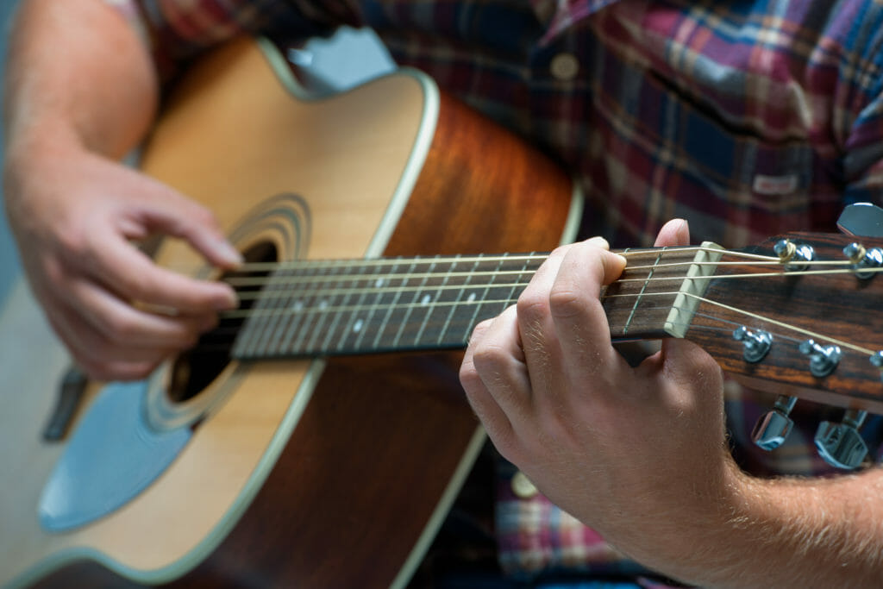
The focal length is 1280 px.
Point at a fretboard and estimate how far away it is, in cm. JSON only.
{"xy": [425, 301], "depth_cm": 62.1}
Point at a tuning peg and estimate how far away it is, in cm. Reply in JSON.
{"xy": [842, 441], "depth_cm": 47.6}
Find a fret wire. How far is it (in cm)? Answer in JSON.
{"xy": [319, 322], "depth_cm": 68.6}
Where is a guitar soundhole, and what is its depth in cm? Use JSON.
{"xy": [220, 337], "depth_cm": 79.3}
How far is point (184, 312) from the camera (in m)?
0.772
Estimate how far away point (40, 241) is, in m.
0.815
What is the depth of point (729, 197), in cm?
69.6
